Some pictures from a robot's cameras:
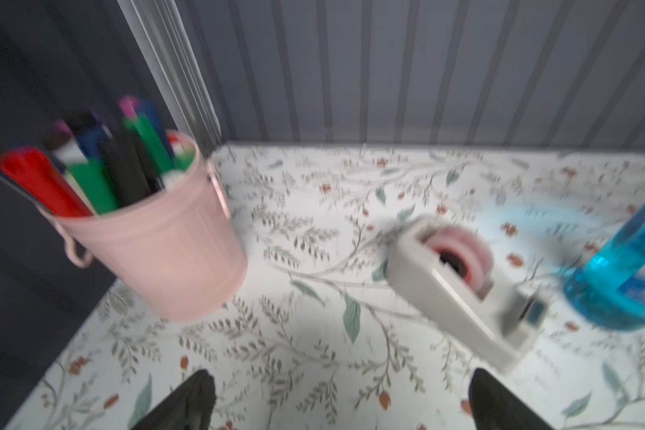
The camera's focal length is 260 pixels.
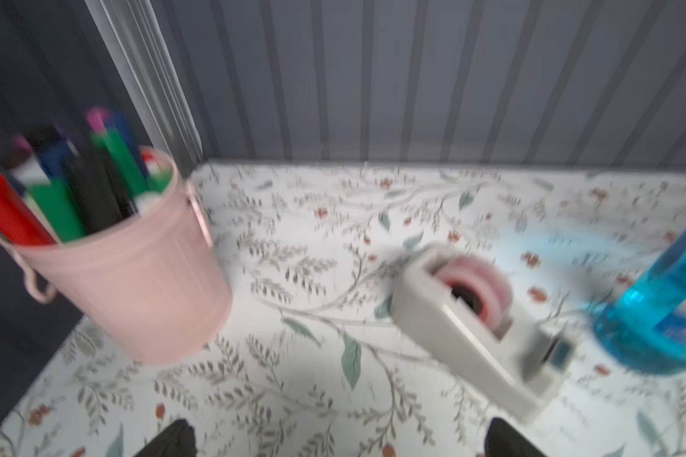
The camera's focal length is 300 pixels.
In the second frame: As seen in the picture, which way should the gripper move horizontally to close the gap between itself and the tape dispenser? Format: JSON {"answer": "right"}
